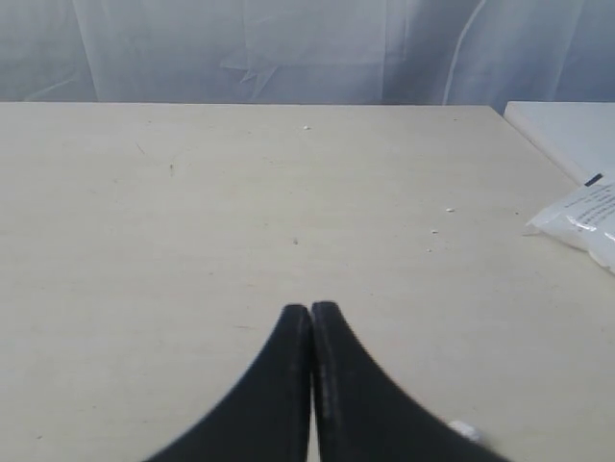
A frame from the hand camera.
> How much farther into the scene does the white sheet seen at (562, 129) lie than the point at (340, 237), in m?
Roughly 0.170 m
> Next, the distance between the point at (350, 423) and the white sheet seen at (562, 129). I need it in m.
Roughly 0.577 m
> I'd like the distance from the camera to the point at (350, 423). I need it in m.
Roughly 0.068 m
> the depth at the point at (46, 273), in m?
Roughly 0.332 m
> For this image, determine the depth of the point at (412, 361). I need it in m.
Roughly 0.291 m
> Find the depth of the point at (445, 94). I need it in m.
Roughly 0.668 m
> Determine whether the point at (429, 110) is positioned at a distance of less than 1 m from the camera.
Yep
